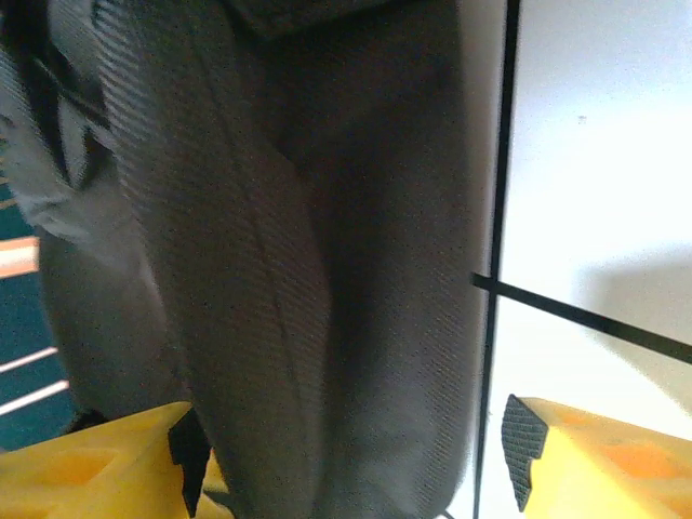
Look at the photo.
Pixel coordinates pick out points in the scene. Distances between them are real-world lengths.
Q: Pixel (576, 32) to pixel (516, 124), how far?
A: 22 millimetres
Q: Can you tell how far pixel (576, 32) is from the camera?
A: 85 millimetres
Q: Let me know the depth of pixel (496, 382).
A: 126 millimetres
Q: Would you say pixel (473, 381) lies more than 190 millimetres from where the camera is?
A: no
